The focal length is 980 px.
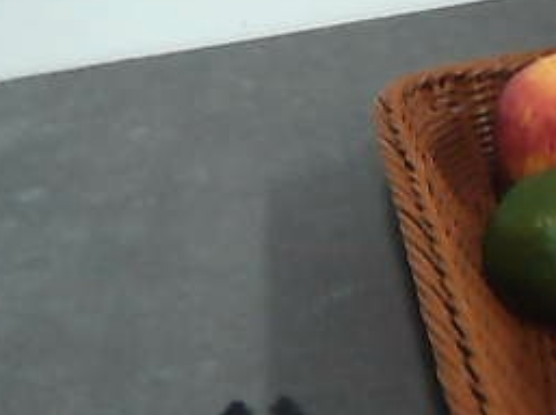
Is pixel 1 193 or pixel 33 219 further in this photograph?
pixel 1 193

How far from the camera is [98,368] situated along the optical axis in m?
0.40

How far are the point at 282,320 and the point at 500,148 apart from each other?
11.7cm

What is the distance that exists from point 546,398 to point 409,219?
0.247 ft

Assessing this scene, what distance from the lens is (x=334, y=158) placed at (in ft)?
1.76

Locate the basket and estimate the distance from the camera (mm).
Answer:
[464, 325], 287 mm

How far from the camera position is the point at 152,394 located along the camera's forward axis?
381mm

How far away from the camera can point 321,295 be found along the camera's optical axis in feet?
1.39

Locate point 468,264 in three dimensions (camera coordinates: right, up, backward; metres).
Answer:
(0.068, -0.020, -0.350)

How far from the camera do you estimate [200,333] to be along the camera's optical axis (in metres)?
0.41

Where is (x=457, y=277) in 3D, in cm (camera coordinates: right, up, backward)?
(5.7, -2.2, -31.2)

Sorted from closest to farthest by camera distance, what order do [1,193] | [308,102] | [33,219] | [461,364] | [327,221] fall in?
1. [461,364]
2. [327,221]
3. [33,219]
4. [1,193]
5. [308,102]

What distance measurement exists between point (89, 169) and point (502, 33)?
0.972ft

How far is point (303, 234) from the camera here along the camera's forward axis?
470mm

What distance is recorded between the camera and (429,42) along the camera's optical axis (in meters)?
0.68

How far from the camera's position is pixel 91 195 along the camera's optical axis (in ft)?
1.79

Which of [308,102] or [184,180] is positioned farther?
[308,102]

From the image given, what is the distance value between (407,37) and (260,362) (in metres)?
0.37
